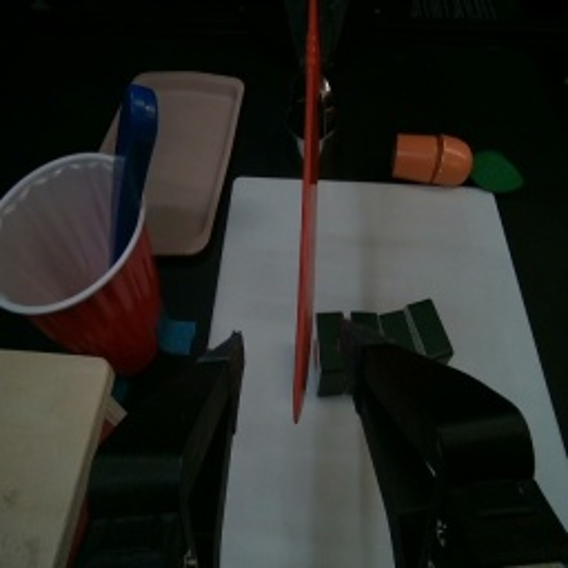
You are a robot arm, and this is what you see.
Prompt: Is the point at <16, 411> less than 9cm away from where the picture was taken? Yes or no?
Response: no

Prompt: Is the point at <140, 418> less than 20cm away from where the picture was taken? Yes or no?
Response: yes

Prompt: Is the point at <289, 429> less than 13cm away from where the picture was taken? Yes or no?
Response: no

